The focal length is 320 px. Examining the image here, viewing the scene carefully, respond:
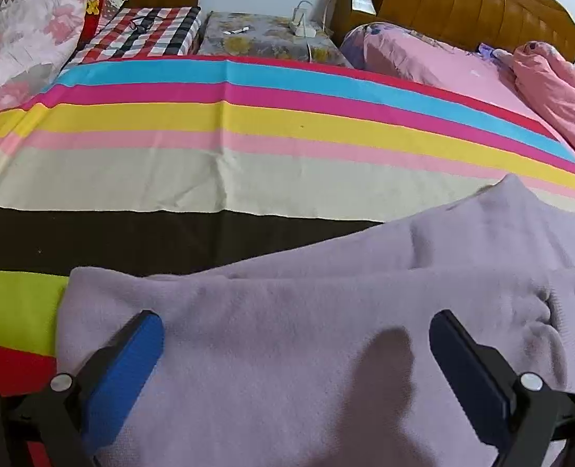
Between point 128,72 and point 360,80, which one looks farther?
point 360,80

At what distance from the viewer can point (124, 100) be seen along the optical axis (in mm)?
229

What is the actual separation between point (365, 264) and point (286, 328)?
54 mm

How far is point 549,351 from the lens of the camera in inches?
4.53

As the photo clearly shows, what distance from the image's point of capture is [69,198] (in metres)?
0.16

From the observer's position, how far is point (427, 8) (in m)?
1.04

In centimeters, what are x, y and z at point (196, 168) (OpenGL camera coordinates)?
(-5.6, 3.9, -19.0)

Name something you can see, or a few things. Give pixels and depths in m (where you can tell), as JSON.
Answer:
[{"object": "striped multicoloured blanket", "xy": [195, 127], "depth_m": 0.217}, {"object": "bedside table", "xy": [268, 33], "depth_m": 0.975}, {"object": "patterned duvet", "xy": [11, 38]}]

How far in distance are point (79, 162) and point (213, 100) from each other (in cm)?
12.1

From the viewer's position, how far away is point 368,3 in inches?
41.05

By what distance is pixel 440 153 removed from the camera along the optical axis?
26.2 centimetres

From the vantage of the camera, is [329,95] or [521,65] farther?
[521,65]

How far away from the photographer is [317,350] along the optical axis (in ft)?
0.37

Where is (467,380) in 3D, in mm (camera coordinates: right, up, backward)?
(52, -44, -77)

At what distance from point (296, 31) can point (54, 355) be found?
119.3 centimetres

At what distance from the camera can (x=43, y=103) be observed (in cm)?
21.2

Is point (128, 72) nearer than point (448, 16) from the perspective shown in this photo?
Yes

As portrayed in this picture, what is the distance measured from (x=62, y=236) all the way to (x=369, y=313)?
15.4 centimetres
